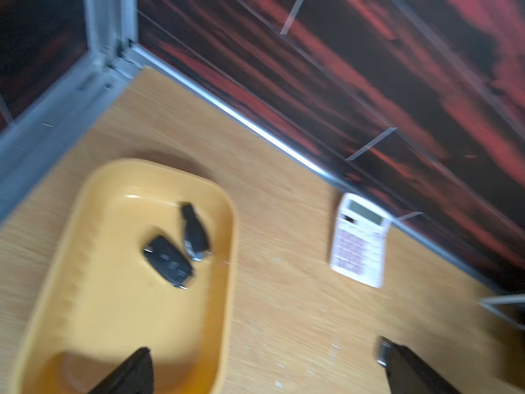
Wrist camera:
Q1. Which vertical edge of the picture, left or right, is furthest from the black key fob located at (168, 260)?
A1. right

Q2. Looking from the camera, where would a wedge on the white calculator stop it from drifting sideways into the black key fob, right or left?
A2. left

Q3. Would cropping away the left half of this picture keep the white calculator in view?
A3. yes

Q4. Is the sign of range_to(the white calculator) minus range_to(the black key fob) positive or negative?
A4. positive

